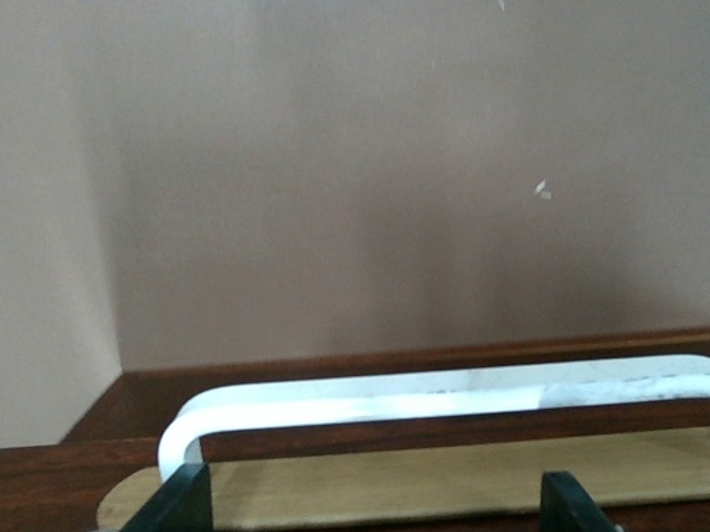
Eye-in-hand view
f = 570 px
Question: How far apart sideways are the gripper tips and the white bar handle located at [453, 391], and in what direction? Use millimeters. Roughly is fine. Use a full sentence.
Answer: Lining my fingers up with the white bar handle located at [453, 391] takes a sideways move of 20 mm right.

Question: In the end effector's frame, where vertically is the white bar handle located at [453, 391] compared with the gripper's line of pointing? Use millimeters. Roughly is fine. Use a full sentence.
Answer: In the gripper's frame, the white bar handle located at [453, 391]'s up/down displacement from the approach line is 36 mm up.

